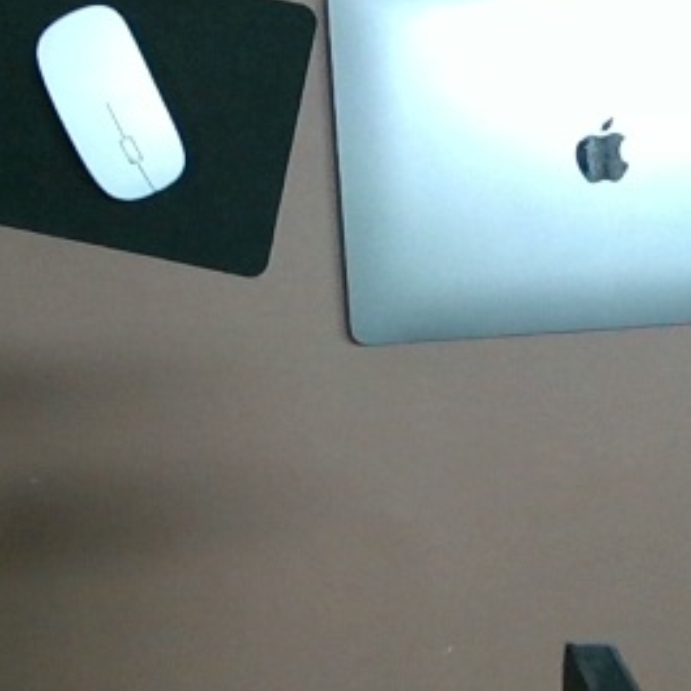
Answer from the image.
Real dimensions only: which is smaller, the silver-grey laptop or the white mouse? the white mouse
To bring the white mouse to the silver-grey laptop, is the motion to the right or to the left in the image? right
